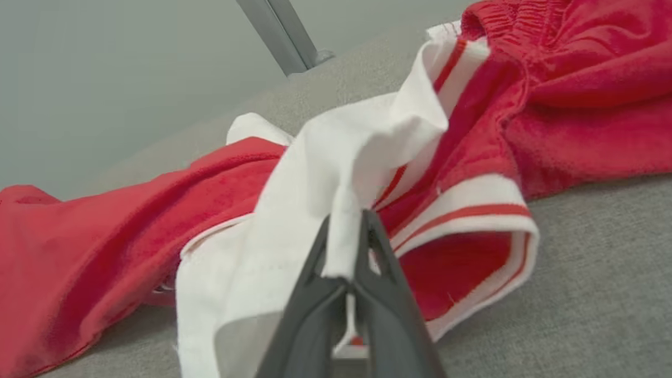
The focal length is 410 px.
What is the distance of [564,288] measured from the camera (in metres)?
0.139

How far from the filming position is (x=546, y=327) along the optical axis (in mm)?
134

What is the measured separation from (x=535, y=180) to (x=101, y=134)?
78.3cm

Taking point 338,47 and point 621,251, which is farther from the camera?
point 338,47

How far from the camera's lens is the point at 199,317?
0.136 meters

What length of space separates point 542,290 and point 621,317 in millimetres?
24

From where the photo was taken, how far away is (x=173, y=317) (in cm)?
20.9

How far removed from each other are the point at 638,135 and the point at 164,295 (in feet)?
0.717

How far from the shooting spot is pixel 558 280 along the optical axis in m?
0.141

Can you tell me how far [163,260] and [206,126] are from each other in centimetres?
22.4

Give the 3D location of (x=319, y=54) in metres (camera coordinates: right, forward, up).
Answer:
(-0.027, 0.683, 0.226)

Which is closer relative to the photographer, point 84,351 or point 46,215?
point 84,351

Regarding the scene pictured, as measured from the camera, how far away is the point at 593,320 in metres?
0.129

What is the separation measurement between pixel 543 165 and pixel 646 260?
1.83 inches

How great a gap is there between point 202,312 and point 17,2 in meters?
0.699

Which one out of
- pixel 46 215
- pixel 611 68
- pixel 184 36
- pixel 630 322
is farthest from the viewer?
pixel 184 36

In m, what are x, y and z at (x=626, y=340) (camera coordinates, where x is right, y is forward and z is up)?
(0.089, 0.122, -0.046)

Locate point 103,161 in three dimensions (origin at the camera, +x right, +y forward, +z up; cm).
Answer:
(-45.2, 78.4, 5.3)

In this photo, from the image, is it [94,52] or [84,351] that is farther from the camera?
[94,52]

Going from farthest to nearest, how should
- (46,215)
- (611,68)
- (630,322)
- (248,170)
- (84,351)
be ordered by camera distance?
(46,215)
(84,351)
(248,170)
(611,68)
(630,322)

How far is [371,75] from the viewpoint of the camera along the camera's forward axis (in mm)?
299

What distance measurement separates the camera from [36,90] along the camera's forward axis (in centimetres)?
68.1

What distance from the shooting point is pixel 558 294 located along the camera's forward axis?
0.138m
